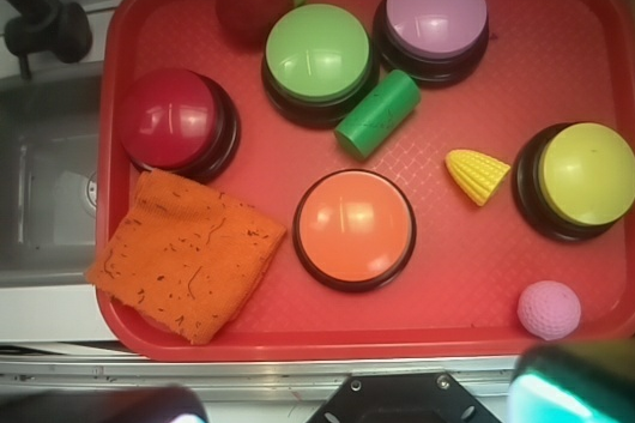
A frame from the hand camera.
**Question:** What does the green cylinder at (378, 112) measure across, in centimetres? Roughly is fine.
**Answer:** 3

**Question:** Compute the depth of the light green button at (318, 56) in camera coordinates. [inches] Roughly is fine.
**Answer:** 10

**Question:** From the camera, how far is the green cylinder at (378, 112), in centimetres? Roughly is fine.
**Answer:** 26

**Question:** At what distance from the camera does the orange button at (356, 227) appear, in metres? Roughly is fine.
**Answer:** 0.25

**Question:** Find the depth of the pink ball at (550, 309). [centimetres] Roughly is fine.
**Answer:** 26

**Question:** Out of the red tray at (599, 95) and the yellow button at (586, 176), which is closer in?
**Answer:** yellow button

